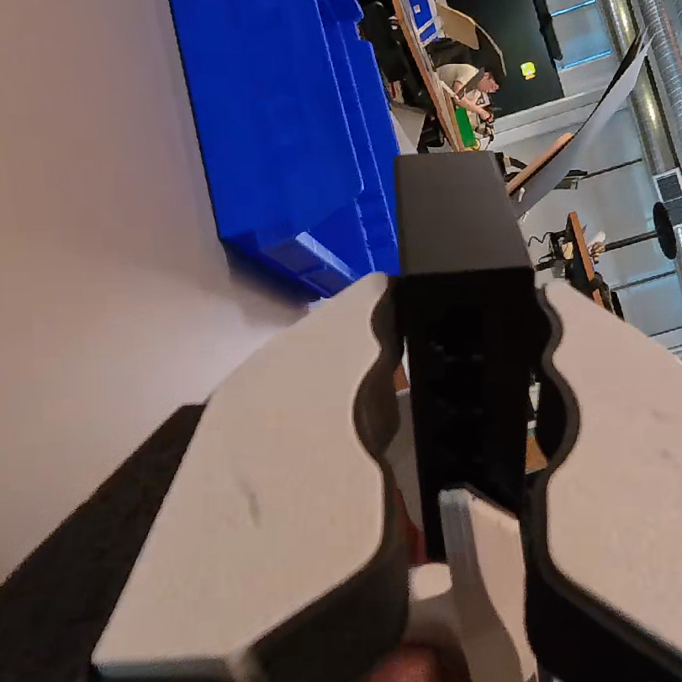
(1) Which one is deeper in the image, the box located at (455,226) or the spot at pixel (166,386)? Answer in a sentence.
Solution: Between the spot at pixel (166,386) and the box located at (455,226), the greater distance from the camera belongs to the spot at pixel (166,386).
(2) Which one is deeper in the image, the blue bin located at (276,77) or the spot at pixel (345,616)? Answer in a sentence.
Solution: Between the spot at pixel (345,616) and the blue bin located at (276,77), the greater distance from the camera belongs to the blue bin located at (276,77).
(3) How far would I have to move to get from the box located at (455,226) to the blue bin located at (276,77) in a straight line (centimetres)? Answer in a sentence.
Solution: Going straight from the box located at (455,226) to the blue bin located at (276,77) covers 36.3 centimetres.
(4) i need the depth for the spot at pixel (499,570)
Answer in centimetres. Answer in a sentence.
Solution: Looking through the camera, the spot at pixel (499,570) is about 14.3 centimetres away.
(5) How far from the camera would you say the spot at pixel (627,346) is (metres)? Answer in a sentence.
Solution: The distance from the camera to the spot at pixel (627,346) is 0.098 metres.
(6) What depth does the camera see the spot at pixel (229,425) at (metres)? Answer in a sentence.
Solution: In camera coordinates, the spot at pixel (229,425) has a depth of 0.094 metres.
